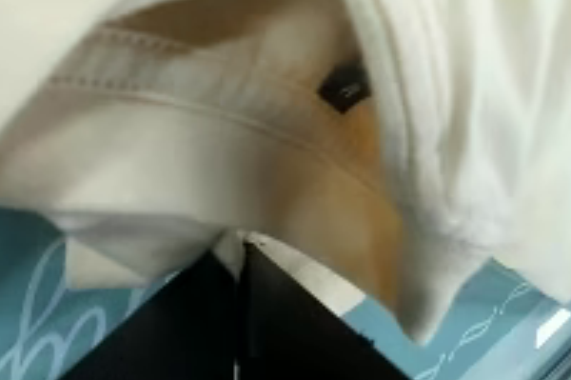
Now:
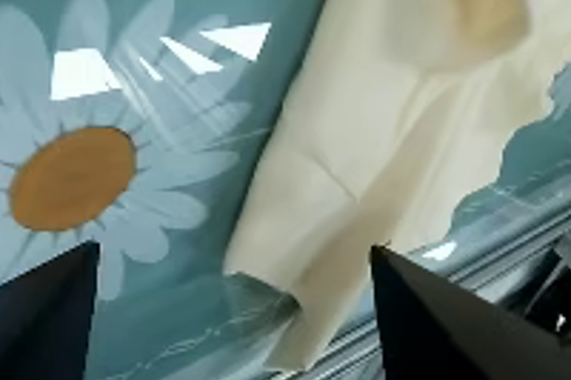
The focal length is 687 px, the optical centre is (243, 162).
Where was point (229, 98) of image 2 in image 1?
out of view
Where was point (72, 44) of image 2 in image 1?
out of view
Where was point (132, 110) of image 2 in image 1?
out of view
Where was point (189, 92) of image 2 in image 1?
out of view
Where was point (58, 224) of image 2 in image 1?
out of view
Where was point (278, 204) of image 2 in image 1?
out of view
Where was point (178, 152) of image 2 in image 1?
out of view
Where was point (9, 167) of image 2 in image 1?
out of view
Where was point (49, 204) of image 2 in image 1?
out of view
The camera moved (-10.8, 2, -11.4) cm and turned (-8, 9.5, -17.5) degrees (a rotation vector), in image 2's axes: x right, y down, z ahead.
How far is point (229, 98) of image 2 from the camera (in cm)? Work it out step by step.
In image 1: out of view, so can't triangulate
Estimated depth ≈ 22.3 cm
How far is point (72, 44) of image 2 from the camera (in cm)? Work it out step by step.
In image 1: out of view, so can't triangulate
Estimated depth ≈ 17.4 cm
